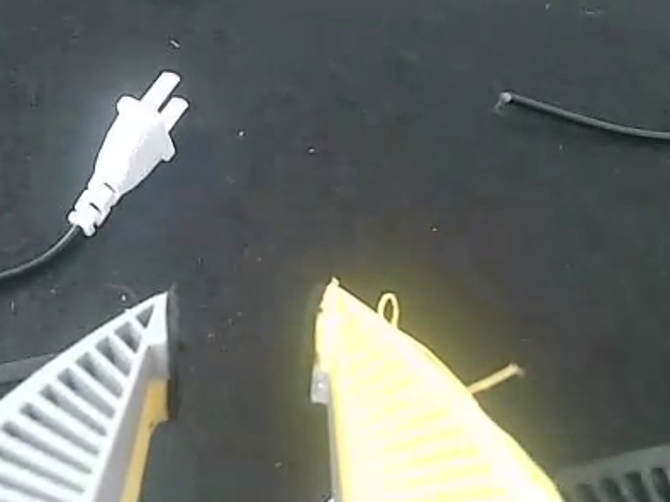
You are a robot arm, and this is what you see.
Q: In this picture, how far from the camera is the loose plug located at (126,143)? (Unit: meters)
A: 0.219 m
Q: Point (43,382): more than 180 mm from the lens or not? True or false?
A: false
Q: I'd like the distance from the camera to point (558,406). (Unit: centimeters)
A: 21.6 cm
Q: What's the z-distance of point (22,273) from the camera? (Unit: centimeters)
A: 20.8 cm
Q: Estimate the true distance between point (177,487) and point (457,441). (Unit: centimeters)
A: 11.1 cm
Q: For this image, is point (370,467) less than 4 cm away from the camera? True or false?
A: false
